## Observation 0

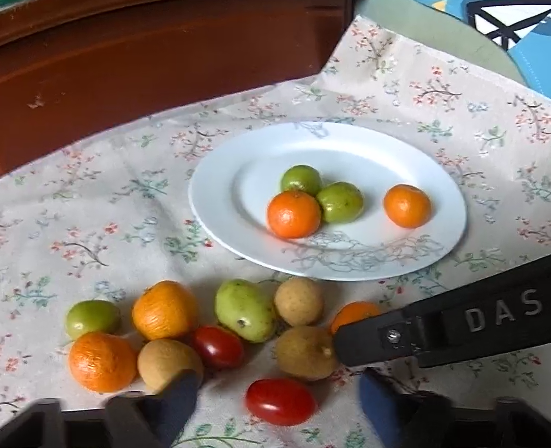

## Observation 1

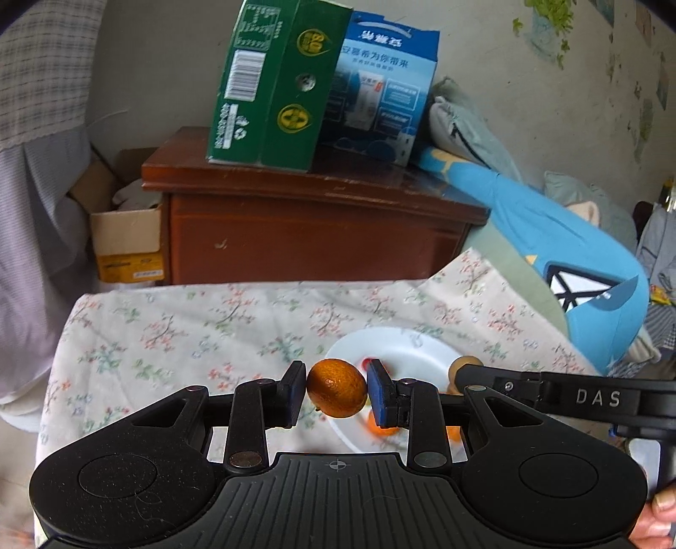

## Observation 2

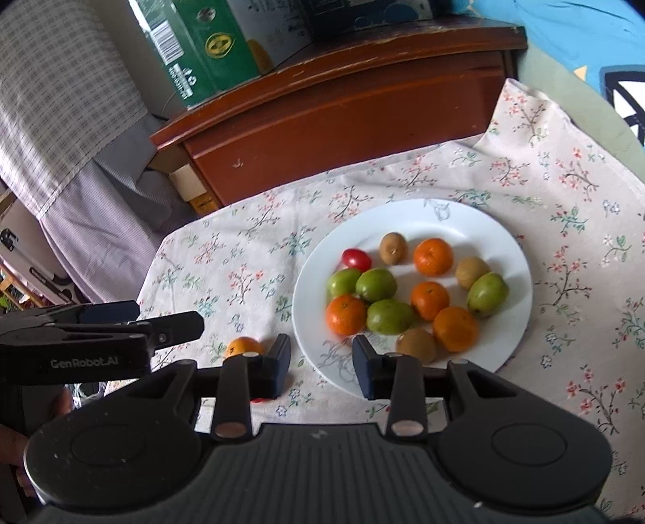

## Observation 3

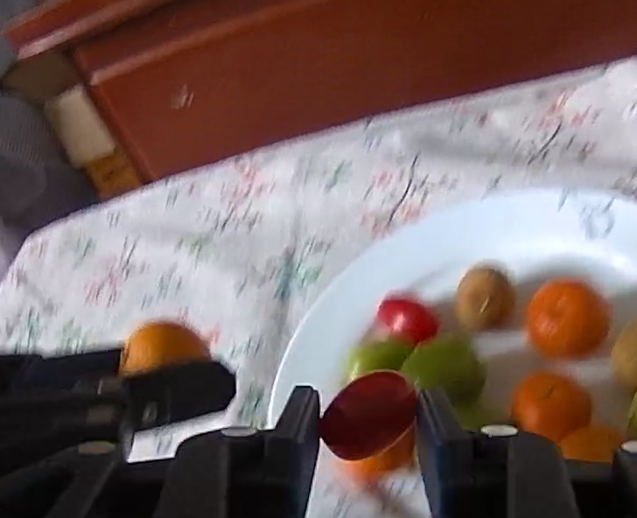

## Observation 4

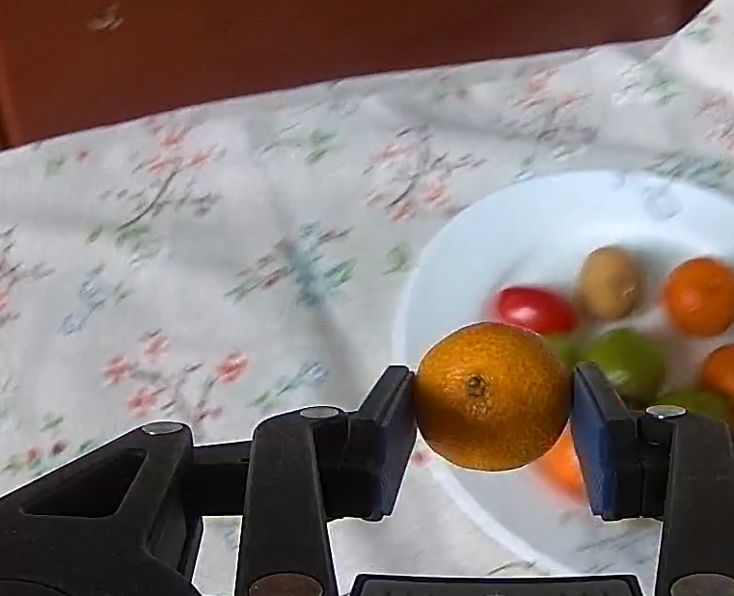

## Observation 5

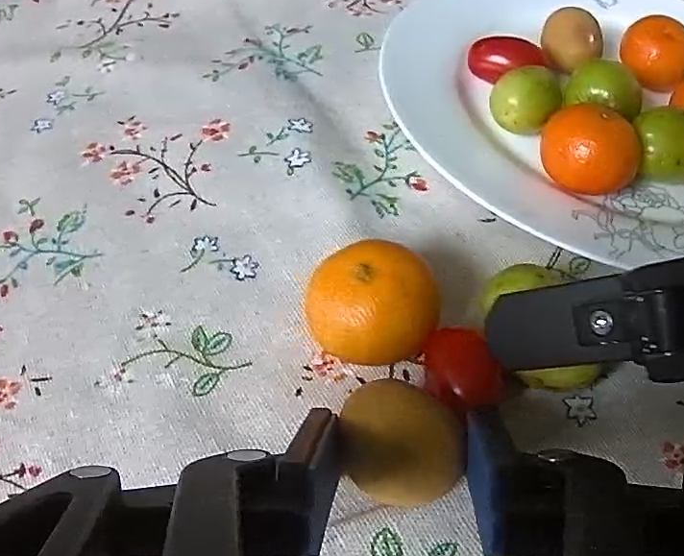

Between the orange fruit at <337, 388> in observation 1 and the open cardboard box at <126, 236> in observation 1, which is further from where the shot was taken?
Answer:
the open cardboard box
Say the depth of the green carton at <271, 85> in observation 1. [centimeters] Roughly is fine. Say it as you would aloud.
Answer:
twenty-six centimetres
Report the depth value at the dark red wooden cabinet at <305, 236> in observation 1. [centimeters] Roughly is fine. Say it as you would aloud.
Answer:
thirty-nine centimetres
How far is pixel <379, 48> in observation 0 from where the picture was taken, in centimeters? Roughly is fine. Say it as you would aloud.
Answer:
forty-two centimetres
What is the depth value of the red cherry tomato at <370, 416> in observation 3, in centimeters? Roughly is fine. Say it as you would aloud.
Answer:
fourteen centimetres
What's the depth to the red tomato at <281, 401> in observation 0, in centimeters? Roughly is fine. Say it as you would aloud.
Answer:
fifteen centimetres
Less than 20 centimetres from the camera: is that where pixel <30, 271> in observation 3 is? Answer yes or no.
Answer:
no
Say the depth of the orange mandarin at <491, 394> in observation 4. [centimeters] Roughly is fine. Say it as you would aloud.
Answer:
fourteen centimetres
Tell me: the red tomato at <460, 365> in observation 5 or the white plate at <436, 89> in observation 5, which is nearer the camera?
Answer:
the red tomato
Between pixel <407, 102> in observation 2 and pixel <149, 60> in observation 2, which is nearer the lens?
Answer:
pixel <407, 102> in observation 2
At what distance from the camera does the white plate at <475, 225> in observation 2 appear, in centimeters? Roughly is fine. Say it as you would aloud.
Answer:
twenty-five centimetres
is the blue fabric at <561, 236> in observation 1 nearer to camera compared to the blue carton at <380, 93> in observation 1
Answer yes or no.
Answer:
yes
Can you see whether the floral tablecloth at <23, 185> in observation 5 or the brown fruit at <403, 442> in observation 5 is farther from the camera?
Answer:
the floral tablecloth
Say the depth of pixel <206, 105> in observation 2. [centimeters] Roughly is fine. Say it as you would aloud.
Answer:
thirty centimetres
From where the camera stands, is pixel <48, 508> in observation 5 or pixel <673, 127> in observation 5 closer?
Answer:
pixel <48, 508> in observation 5
